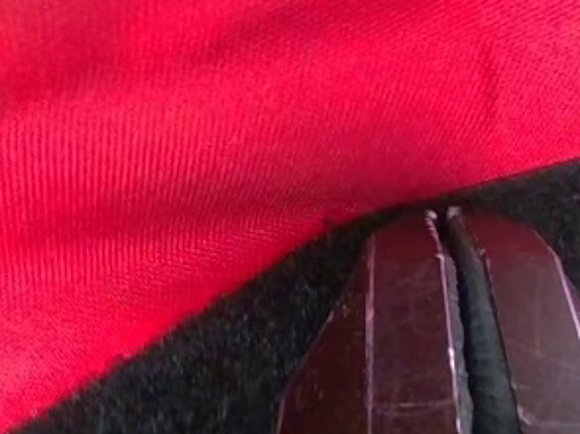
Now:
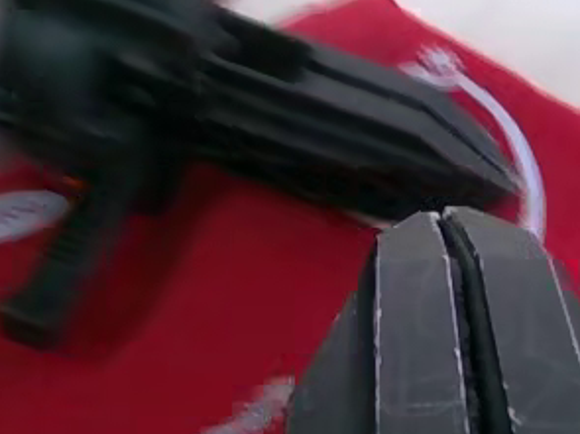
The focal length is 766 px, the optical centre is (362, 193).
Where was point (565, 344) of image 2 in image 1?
on the gripper
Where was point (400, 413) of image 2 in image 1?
on the gripper
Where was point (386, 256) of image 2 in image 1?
on the gripper
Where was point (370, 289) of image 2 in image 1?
on the gripper
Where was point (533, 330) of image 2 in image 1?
on the gripper
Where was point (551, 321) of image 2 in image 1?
on the gripper
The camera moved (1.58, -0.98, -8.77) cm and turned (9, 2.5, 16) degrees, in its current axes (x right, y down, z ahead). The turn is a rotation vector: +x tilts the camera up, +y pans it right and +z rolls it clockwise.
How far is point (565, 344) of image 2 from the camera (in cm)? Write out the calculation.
Same point in image 1: it moves with the camera, so can't triangulate
Estimated depth ≈ 6.7 cm
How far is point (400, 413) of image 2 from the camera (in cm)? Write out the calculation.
Same point in image 1: it moves with the camera, so can't triangulate
Estimated depth ≈ 6.0 cm
